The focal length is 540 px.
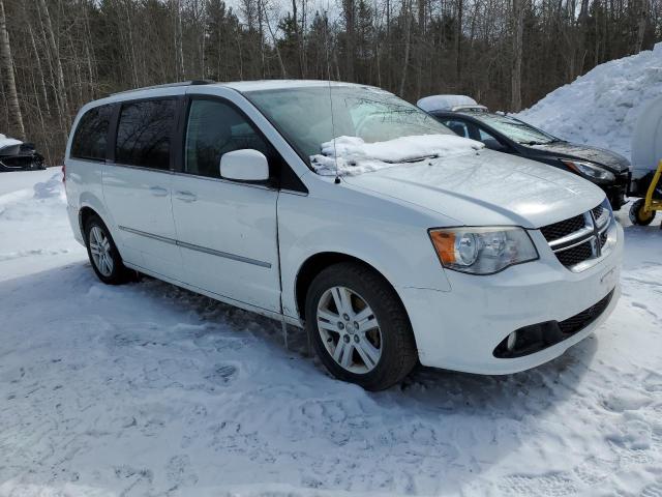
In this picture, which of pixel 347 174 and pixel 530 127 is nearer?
pixel 347 174

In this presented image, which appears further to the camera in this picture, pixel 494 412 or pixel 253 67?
pixel 253 67

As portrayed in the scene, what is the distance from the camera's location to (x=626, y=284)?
461cm

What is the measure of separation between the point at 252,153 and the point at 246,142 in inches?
13.1

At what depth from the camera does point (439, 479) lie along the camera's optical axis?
7.87ft

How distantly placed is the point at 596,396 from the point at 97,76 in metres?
36.9

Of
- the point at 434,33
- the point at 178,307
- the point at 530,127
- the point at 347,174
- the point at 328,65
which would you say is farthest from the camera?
the point at 434,33

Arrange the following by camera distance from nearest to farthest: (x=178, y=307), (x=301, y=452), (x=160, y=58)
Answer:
(x=301, y=452), (x=178, y=307), (x=160, y=58)

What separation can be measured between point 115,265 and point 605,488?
4.39 m

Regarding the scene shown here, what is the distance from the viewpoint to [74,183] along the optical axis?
5477mm

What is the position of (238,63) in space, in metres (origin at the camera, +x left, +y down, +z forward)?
(6.66, -13.28, 39.19)

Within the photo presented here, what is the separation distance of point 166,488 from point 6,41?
60.2ft

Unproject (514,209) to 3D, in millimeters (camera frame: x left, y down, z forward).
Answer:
(-934, -197, 2773)

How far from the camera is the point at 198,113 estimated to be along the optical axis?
13.0 feet

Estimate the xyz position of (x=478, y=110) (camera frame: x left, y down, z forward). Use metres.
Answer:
(-2.23, -2.09, 8.23)

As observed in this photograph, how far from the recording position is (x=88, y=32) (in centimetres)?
3272

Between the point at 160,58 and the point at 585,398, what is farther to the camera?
the point at 160,58

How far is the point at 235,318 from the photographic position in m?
4.32

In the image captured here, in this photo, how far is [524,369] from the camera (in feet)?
8.93

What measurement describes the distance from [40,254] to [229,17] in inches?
1486

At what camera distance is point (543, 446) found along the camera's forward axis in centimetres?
257

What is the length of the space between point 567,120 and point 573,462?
1334cm

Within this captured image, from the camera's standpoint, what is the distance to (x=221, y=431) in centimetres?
282
